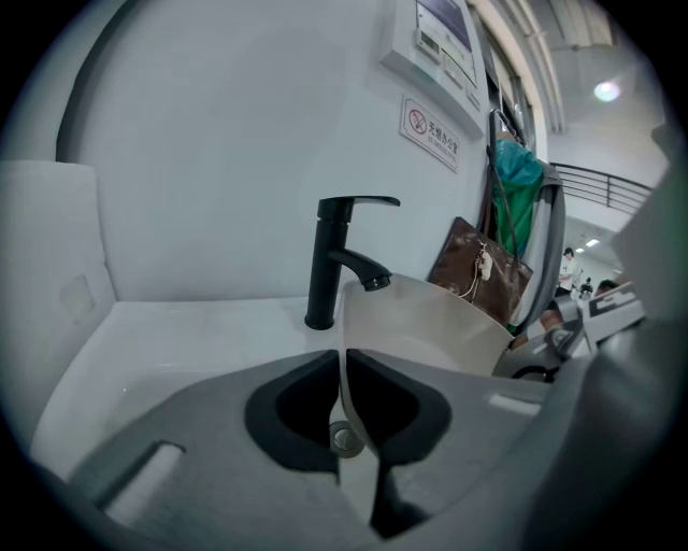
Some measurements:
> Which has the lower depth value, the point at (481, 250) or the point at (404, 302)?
The point at (404, 302).
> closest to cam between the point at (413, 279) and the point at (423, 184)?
The point at (413, 279).
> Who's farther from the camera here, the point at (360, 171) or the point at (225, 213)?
The point at (360, 171).
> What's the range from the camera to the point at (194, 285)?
21.5 cm.
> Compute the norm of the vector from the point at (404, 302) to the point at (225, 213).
32.1 cm.
